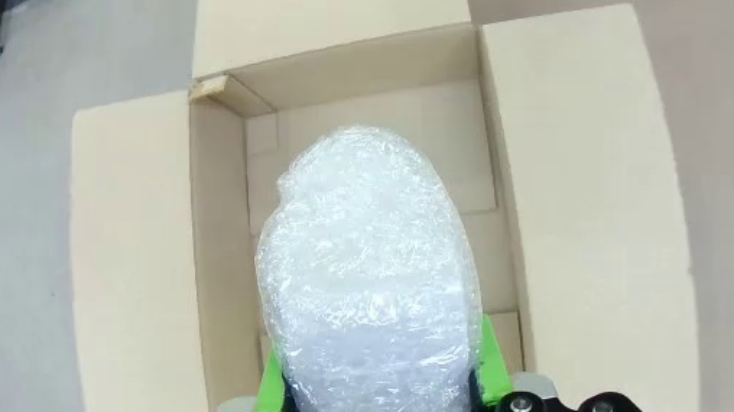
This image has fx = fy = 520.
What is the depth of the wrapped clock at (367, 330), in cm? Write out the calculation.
Physical size ≈ 5.2 cm
Endpoints: (275, 348), (481, 309)
Size in the image = sqrt((481 - 275)^2 + (348 - 309)^2) = 210 px
Distance from the camera = focal length * physical size / size in the image = 520 * 5.2 / 210 = 12.9 cm
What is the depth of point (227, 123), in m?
0.497
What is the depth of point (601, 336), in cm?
32.1
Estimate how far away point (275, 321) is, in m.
0.124
